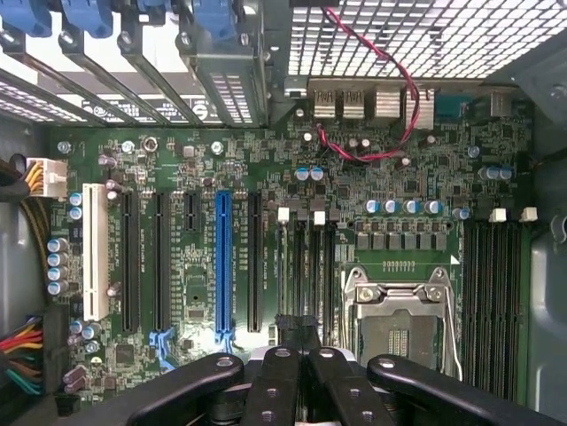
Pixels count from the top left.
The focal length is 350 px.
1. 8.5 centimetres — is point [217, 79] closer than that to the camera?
No.
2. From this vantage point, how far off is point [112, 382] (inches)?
9.2 inches.
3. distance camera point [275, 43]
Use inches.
6.1 inches.
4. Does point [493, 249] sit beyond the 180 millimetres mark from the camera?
Yes.
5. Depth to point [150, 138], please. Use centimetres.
23.0 centimetres.
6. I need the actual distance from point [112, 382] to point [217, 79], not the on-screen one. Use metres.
0.210 metres.
